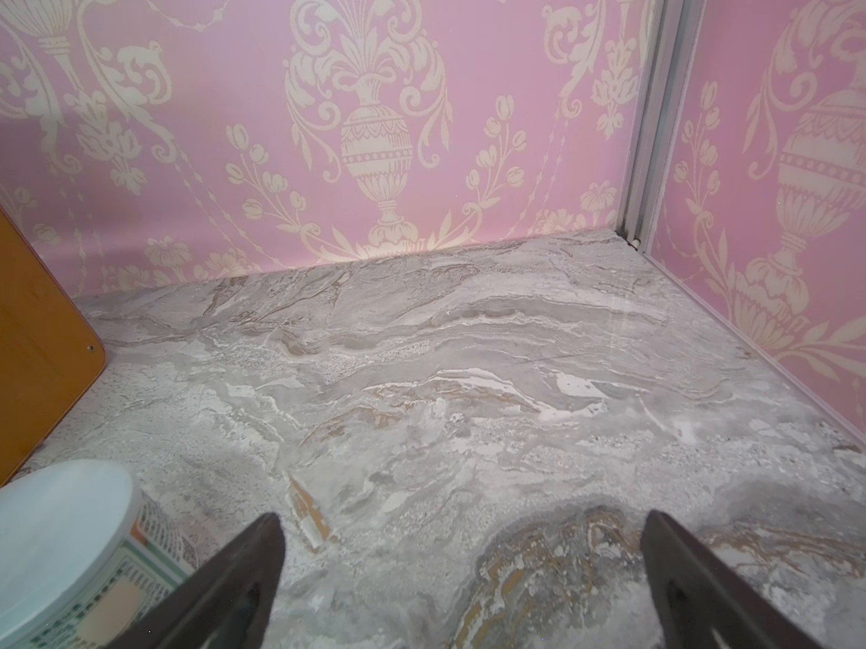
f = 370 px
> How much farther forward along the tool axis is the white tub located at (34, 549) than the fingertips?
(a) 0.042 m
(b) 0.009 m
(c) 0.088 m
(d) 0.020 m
d
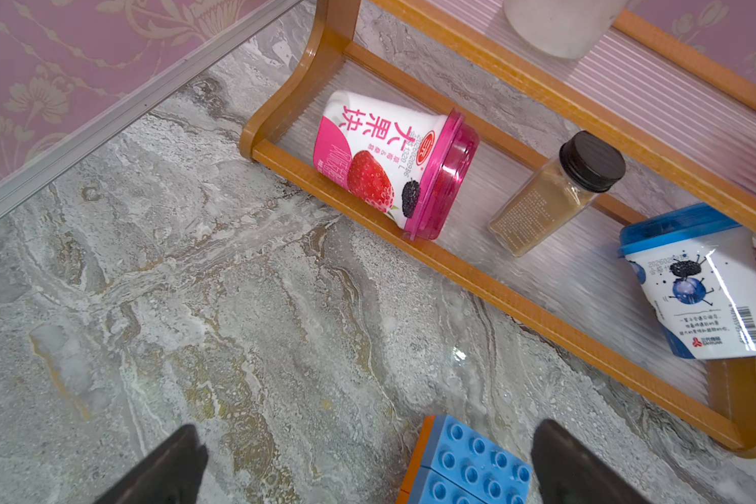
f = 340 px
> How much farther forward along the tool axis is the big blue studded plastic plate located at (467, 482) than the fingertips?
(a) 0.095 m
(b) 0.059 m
b
